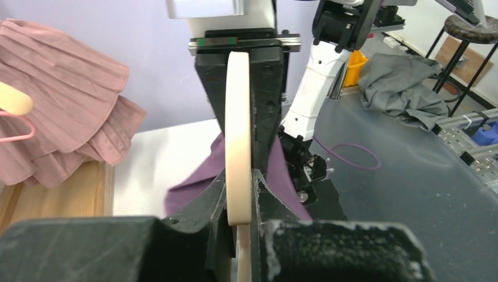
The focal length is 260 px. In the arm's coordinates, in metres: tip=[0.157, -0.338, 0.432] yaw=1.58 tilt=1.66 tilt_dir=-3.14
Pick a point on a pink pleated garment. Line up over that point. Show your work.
Pink pleated garment: pixel (87, 120)
Where the gripper would land: (244, 172)
Gap right in the image ≈ -0.306 m
Gap up in the image ≈ 0.256 m
Image right, in the arm's axes = (cos(yaw), sin(yaw)) = (cos(1.58), sin(1.58)) = (-0.009, 1.000)
Image up, in the arm's axes = (-sin(yaw), cos(yaw)) = (-1.000, -0.009)
Move = gap right × image right + gap up × image up = -0.306 × (-0.009, 1.000) + 0.256 × (-1.000, -0.009) = (-0.253, -0.308) m
Goal = tip + move = (0.157, -0.338) + (-0.253, -0.308) = (-0.096, -0.646) m
Length of the move = √((-0.253)² + (-0.308)²) = 0.399 m
Lined up before moving (within 0.02 m)? 0.399 ≥ 0.02, so no
